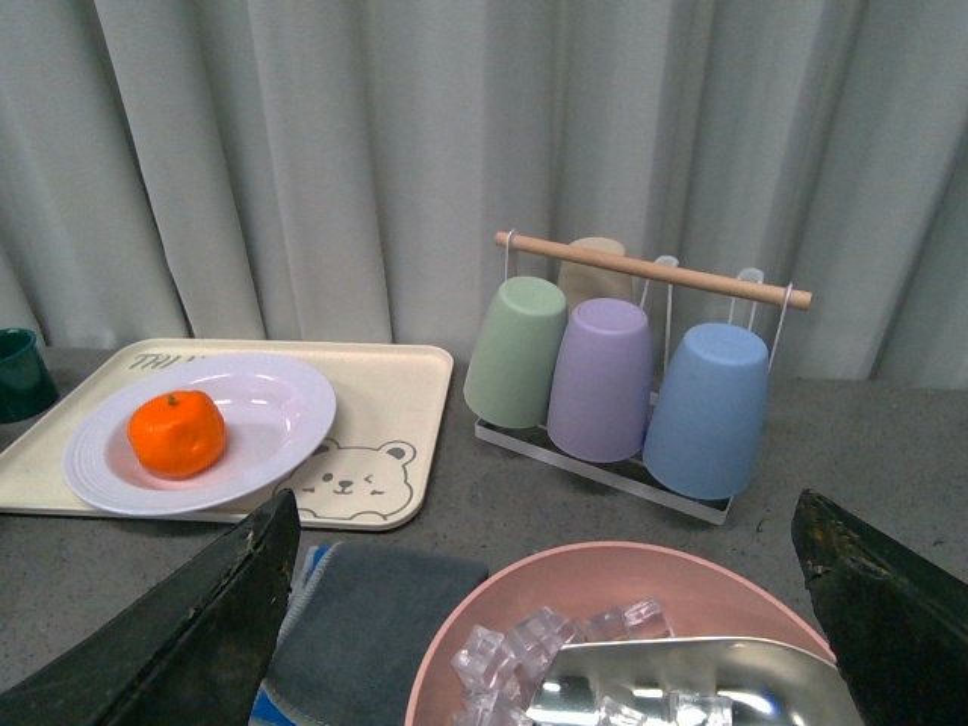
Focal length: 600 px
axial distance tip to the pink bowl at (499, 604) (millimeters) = 130
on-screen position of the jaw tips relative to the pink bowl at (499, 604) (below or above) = above
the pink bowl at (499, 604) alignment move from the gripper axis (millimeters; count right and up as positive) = -1, -187
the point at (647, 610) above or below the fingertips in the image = below
